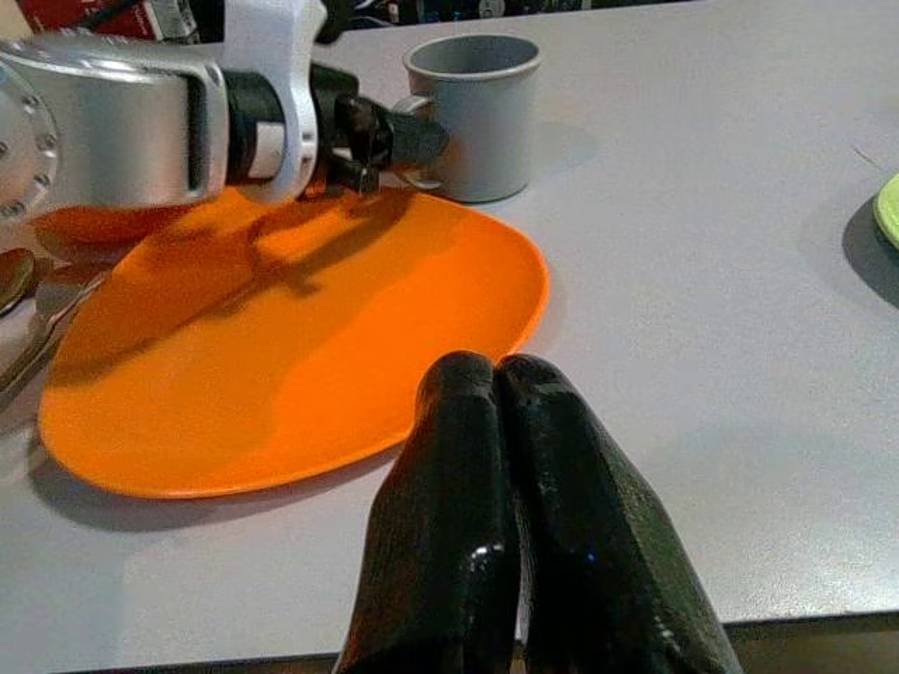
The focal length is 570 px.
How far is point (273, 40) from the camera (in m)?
0.228
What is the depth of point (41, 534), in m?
0.210
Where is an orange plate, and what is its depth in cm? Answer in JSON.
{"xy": [294, 351], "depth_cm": 26.2}
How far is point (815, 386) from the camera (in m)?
0.231
